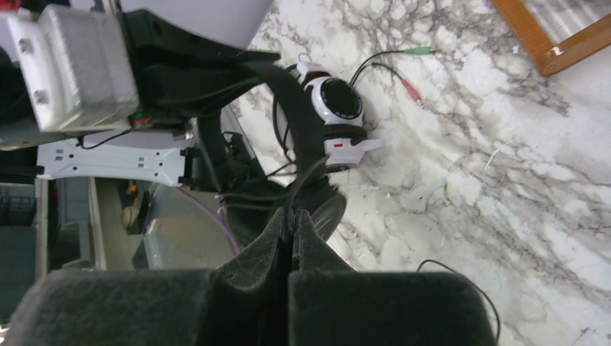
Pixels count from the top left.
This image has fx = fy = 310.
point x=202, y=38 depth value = 214 mm
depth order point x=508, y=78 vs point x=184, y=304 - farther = Point x=508, y=78
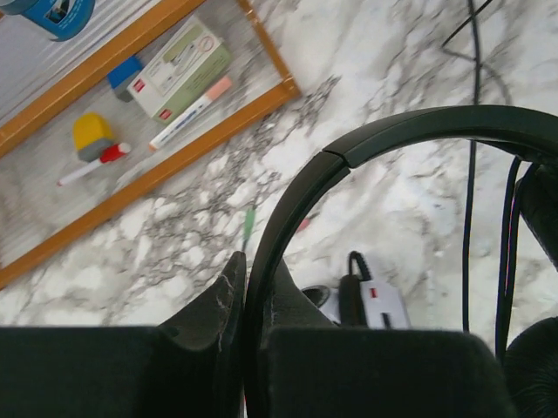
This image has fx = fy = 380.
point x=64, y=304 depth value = 488 mm
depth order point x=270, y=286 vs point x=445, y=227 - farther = Point x=445, y=227
